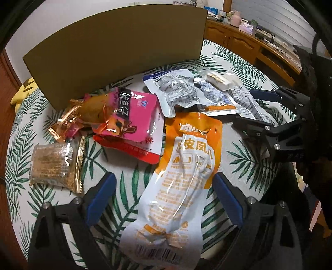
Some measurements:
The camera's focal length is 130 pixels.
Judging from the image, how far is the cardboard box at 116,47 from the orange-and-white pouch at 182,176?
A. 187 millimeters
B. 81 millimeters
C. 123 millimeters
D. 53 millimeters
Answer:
A
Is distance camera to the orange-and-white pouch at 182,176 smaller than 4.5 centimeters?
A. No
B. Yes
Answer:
A
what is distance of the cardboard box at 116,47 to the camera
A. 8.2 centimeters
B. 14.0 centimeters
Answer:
B
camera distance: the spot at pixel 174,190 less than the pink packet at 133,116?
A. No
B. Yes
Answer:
B
